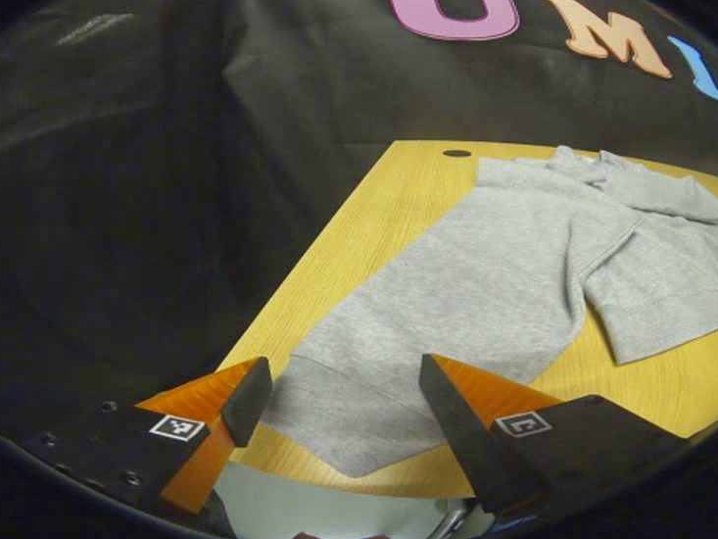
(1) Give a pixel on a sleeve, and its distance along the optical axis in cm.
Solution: x=346, y=427, 13.5 cm
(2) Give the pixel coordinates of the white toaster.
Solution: The camera can't see the white toaster from here.
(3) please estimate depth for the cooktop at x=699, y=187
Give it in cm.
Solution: I can't spot any cooktop.
